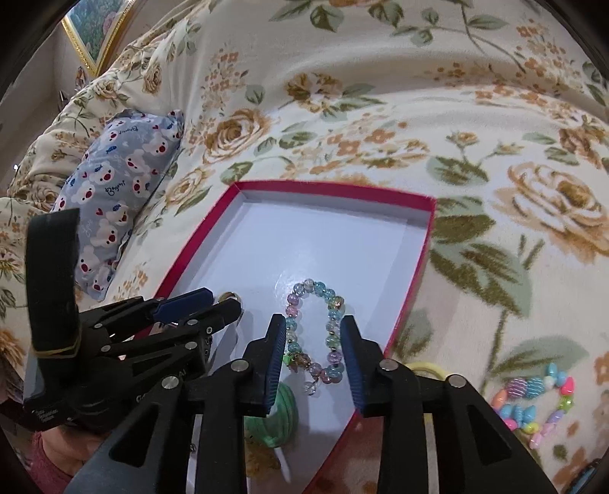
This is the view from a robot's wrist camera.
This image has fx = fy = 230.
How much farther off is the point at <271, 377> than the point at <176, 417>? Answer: 1.1in.
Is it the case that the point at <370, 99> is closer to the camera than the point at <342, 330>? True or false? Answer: False.
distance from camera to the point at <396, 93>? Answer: 11.3in.
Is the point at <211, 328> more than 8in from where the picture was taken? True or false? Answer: False.
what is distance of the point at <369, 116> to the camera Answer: 11.3in.
